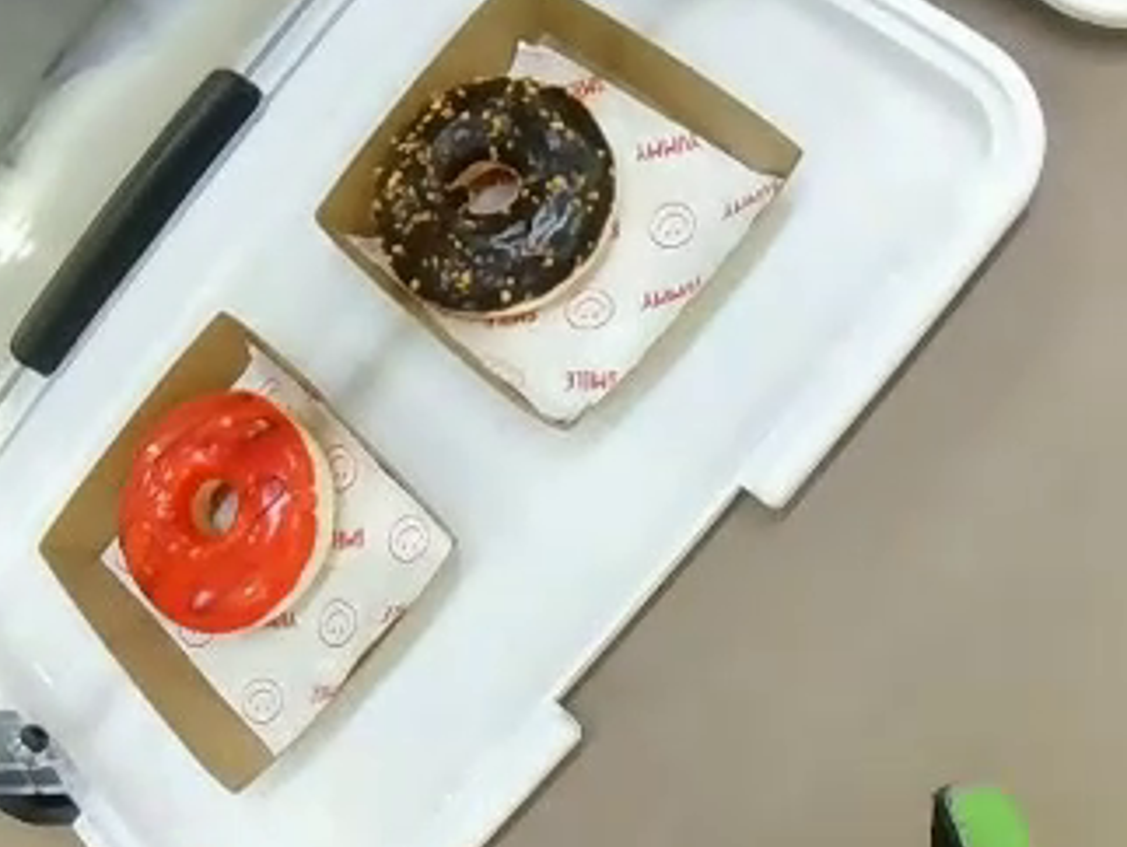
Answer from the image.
If objects were handed over in order from the top of the image to the bottom, which of the red-glazed donut at pixel (232,495) or the chocolate donut at pixel (495,194) would be handed over last? the red-glazed donut
To bring the chocolate donut at pixel (495,194) into the middle of the view after focusing on the red-glazed donut at pixel (232,495), should I tell the operator to pan left or right? right
